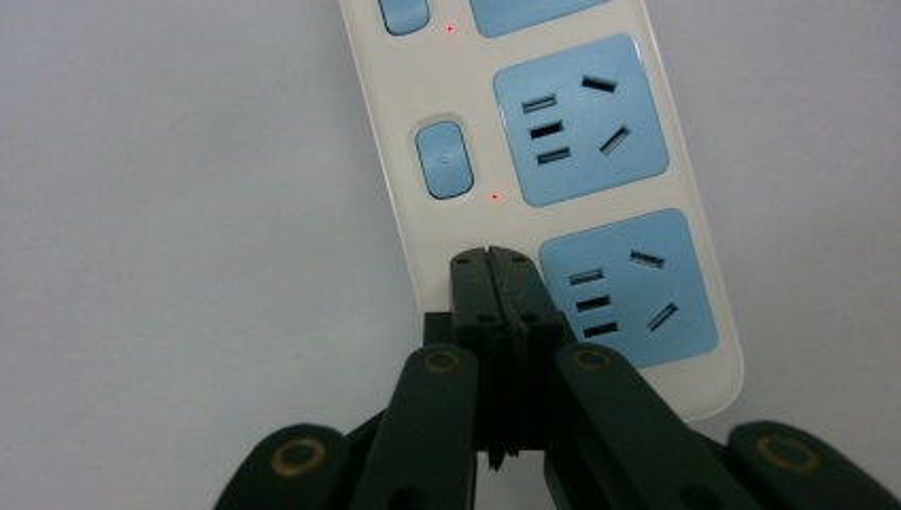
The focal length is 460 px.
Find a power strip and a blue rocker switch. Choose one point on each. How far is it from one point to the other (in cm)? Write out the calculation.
Power strip: at (534, 154), depth: about 10.9 cm
Blue rocker switch: at (443, 156), depth: about 11.2 cm
Offset in the image plane: about 2.2 cm
Depth offset = 11.2 - 10.9 = 0.3 cm
Distance = sqrt(offset in the image plane^2 + depth offset^2) = sqrt(2.2^2 + 0.3^2) = 2.2 cm
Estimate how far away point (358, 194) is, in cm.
14.4
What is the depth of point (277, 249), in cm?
14.7
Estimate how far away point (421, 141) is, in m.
0.113
